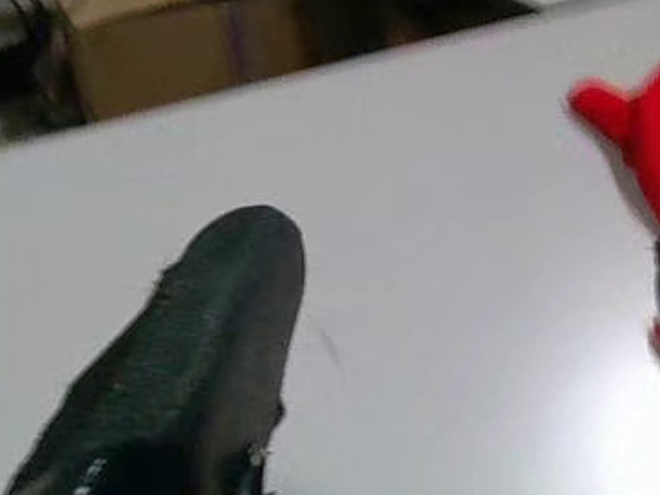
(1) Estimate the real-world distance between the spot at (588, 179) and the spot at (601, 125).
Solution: 5.9 centimeters
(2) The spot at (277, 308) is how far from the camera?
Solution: 9.2 centimeters
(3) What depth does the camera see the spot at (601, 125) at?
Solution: 48.4 centimeters
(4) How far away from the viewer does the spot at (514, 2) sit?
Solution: 70.2 centimeters
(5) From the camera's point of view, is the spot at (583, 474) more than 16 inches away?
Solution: Nope
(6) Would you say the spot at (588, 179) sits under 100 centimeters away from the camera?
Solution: Yep
